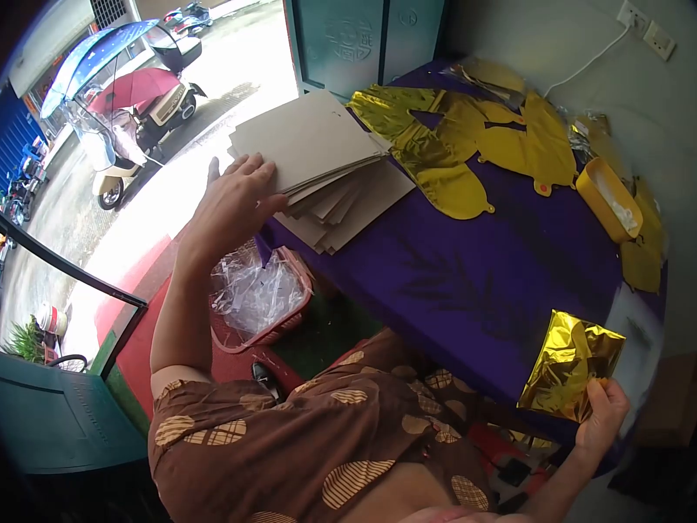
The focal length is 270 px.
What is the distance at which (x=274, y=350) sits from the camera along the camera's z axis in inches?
44.30

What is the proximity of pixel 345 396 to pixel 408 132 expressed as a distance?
0.45 meters

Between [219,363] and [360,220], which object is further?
[219,363]

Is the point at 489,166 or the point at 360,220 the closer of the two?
the point at 360,220

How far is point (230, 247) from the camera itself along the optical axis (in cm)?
25.7

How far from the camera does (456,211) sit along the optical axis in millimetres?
387

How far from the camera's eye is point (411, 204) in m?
0.40

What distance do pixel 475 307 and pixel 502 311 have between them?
0.144 feet

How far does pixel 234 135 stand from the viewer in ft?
1.25

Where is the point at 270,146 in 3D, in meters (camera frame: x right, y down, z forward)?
(-0.130, -0.187, 0.395)

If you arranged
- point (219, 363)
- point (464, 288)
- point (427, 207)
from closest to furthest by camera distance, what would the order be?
point (464, 288), point (427, 207), point (219, 363)

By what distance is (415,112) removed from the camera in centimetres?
47.5

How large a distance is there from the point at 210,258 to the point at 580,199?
2.192 ft

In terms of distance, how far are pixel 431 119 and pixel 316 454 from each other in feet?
1.87

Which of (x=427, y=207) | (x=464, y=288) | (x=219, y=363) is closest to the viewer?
(x=464, y=288)

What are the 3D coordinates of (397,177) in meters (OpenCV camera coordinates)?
(0.077, -0.133, 0.405)

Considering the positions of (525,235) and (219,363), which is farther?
(219,363)

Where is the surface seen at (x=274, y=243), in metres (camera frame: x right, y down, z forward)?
(-0.154, -0.037, 0.539)

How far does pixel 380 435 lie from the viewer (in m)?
0.21

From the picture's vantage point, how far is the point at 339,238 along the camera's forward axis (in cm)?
37.2

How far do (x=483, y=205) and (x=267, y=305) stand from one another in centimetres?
83.3

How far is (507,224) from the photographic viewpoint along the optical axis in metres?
0.38

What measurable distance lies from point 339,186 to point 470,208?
8.25 inches
